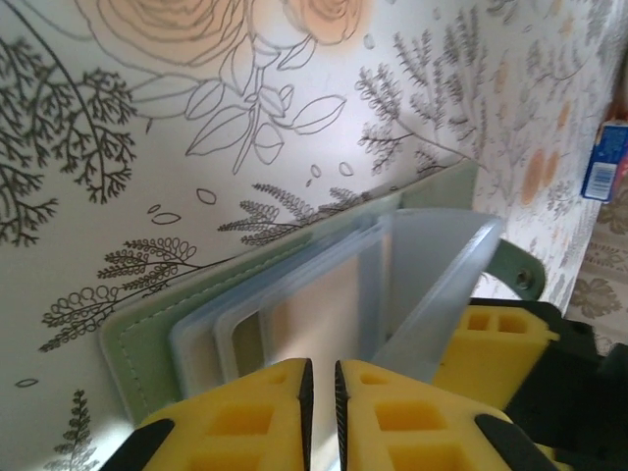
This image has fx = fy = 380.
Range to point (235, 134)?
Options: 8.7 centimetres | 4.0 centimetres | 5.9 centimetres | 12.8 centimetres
8.7 centimetres
